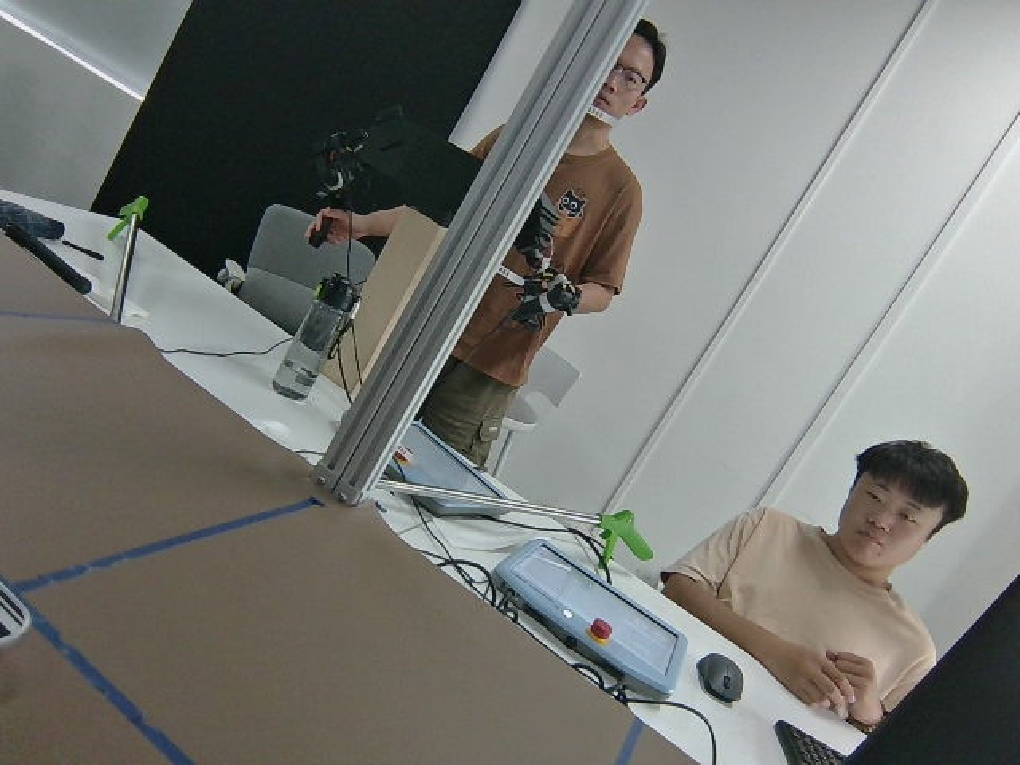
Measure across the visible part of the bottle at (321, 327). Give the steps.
True size ≈ 23.9 cm
Edges: (289, 396), (344, 278)
Size in the image = √((344 − 289)² + (396 − 278)²) = 130 px
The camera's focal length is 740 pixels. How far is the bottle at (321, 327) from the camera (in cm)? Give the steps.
Distance from the camera = focal length × true size ÷ size in the image = 740 × 23.9 ÷ 130 = 136.0 cm
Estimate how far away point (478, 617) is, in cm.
75.6
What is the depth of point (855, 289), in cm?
243.3
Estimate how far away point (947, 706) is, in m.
0.742
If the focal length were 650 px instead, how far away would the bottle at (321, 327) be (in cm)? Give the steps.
Distance from the camera = focal length × true size ÷ size in the image = 650 × 23.9 ÷ 130 = 119.5 cm
